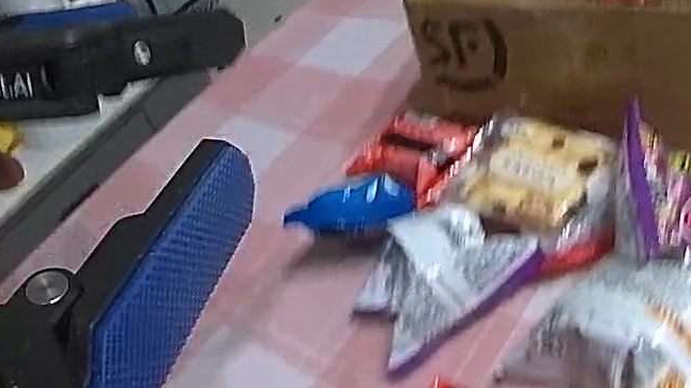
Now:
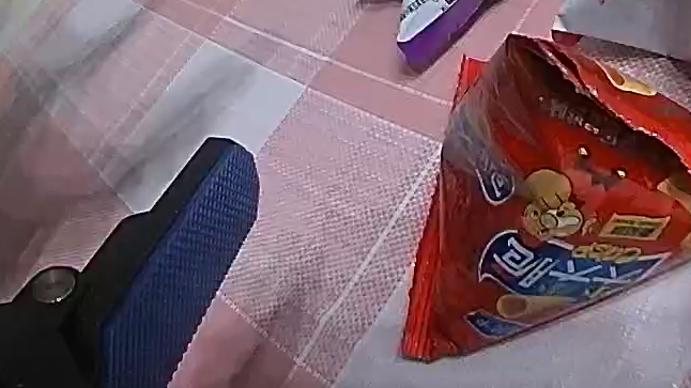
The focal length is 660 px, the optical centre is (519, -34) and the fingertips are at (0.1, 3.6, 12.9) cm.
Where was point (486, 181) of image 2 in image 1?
out of view
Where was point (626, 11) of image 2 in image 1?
[542, 367]
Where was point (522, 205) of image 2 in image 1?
out of view
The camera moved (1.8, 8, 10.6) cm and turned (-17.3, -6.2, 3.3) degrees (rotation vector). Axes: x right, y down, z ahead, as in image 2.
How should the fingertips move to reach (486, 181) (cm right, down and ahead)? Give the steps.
Match in image 1: out of view, so can't triangulate
Estimated depth ≈ 13.5 cm
Right of the camera ≈ -0.7 cm
Down from the camera ≈ 4.6 cm
From the fingertips = (right, down, depth) - fingertips = (-0.7, 4.6, 13.5) - (0.1, 3.6, 12.9) = (-0.8, 1.0, 0.6) cm
Would closing now pinch that exact spot? maybe
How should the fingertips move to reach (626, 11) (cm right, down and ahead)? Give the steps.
Match in image 1: (542, 367)
Lens distortion: too large to triangulate
Estimated depth ≈ 18.5 cm
Right of the camera = (x - centre x) · depth / focal length = (626 - 519) · 18.5 / 660 = 3.0 cm
Down from the camera = (y - centre y) · depth / focal length = (11 - (-34)) · 18.5 / 660 = 1.3 cm
From the fingertips = (right, down, depth) - fingertips = (3.0, 1.3, 18.5) - (0.1, 3.6, 12.9) = (2.9, -2.3, 5.6) cm
Would closing now pinch that exact spot? no
